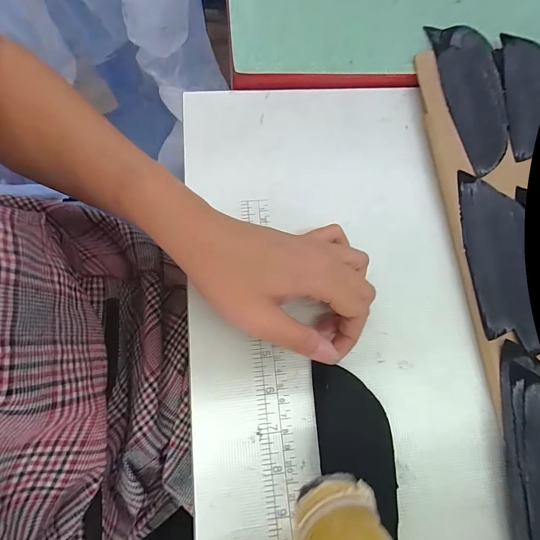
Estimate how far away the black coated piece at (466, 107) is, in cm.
29.0
